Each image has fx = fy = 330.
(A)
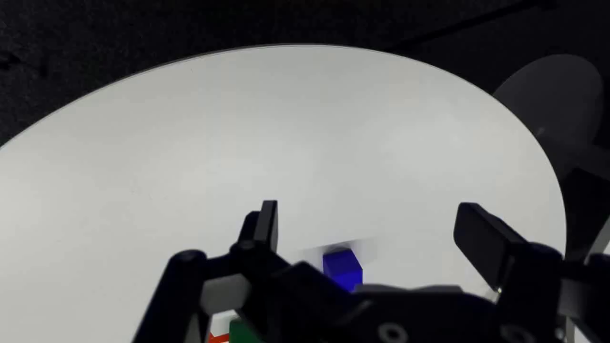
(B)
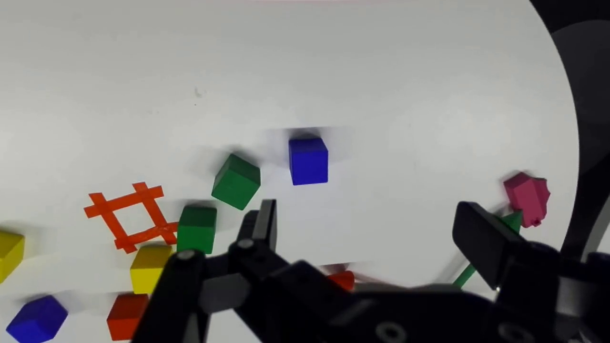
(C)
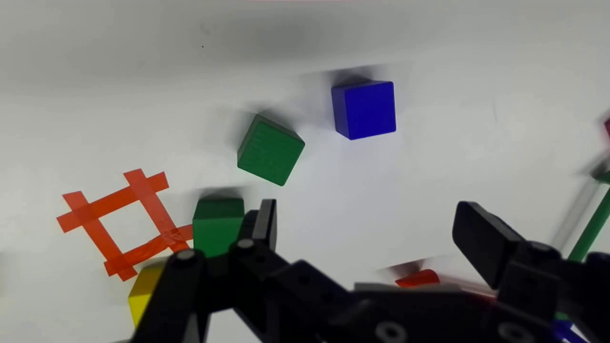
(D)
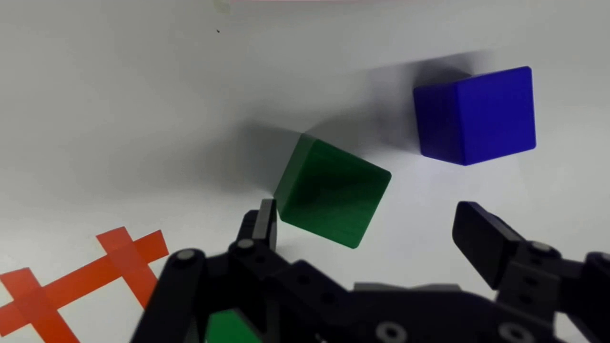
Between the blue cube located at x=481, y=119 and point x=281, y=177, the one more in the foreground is the blue cube located at x=481, y=119.
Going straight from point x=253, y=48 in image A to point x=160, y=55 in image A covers 84 centimetres.
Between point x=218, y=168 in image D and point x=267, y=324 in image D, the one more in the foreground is point x=267, y=324 in image D.
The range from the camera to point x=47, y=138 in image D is 20 centimetres.
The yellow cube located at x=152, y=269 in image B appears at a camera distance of 48 centimetres.
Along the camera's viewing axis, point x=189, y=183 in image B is 48 centimetres out.
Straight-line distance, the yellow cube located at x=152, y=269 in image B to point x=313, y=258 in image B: 26 centimetres.
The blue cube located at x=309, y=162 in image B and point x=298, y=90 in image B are 10 centimetres apart.
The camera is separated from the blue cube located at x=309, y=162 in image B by 44 centimetres.
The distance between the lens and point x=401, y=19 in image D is 22 centimetres.
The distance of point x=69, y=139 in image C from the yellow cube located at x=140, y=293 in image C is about 17 centimetres.
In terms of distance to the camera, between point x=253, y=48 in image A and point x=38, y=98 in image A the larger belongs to point x=38, y=98 in image A.
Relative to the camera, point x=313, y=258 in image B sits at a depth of 58 centimetres.
